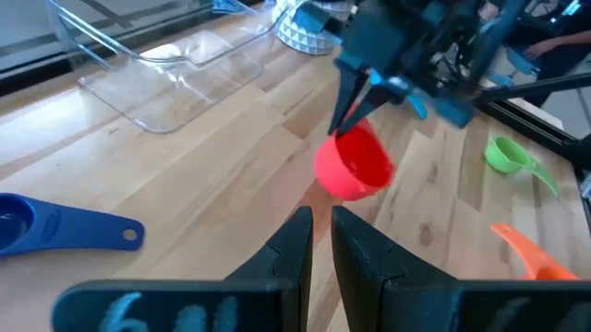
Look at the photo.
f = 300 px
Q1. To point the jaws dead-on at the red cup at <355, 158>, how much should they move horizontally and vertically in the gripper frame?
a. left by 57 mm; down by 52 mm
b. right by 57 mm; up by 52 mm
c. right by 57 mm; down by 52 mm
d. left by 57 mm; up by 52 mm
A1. c. right by 57 mm; down by 52 mm

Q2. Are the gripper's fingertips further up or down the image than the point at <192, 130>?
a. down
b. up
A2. a. down

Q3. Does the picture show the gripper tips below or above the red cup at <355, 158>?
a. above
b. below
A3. b. below

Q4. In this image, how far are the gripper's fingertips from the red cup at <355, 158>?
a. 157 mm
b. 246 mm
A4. b. 246 mm

